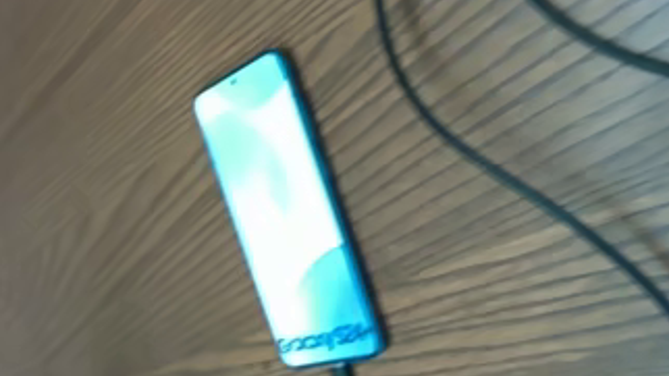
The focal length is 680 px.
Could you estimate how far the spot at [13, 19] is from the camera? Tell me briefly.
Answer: The camera is separated from the spot at [13, 19] by 504 millimetres.
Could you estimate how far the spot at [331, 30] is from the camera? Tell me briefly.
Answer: The camera is separated from the spot at [331, 30] by 318 millimetres.
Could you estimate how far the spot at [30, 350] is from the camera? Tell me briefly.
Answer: The camera is separated from the spot at [30, 350] by 597 millimetres.
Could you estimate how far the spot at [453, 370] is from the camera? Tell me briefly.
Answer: The camera is separated from the spot at [453, 370] by 309 millimetres.
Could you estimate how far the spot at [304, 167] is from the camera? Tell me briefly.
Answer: The camera is separated from the spot at [304, 167] by 335 millimetres.
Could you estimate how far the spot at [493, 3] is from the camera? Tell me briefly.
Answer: The camera is separated from the spot at [493, 3] by 262 millimetres.
